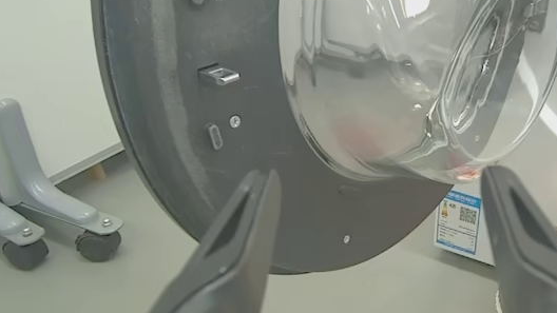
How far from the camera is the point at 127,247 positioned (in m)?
0.831

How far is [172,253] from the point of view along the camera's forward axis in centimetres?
82.2

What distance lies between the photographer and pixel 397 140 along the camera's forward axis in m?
0.321

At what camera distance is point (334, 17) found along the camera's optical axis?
0.901 ft

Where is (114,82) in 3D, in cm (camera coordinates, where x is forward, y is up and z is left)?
(24.7, 3.4, 7.3)

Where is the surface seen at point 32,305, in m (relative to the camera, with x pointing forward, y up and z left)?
(0.746, -0.188, 0.310)

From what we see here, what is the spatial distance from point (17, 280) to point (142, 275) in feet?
0.542

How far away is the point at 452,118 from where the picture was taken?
1.054ft

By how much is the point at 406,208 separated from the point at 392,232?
0.078 feet

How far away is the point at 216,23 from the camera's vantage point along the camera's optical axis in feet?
0.825

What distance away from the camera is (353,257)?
415mm

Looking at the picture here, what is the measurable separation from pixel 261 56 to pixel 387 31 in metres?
0.071

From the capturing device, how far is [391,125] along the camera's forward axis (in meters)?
0.313

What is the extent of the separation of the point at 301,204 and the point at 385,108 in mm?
86

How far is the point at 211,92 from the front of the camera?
26.1cm

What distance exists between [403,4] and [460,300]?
21.19 inches

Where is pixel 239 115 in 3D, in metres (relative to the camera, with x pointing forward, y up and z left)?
(0.280, 0.022, 0.019)

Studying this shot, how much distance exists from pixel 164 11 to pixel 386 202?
0.255m
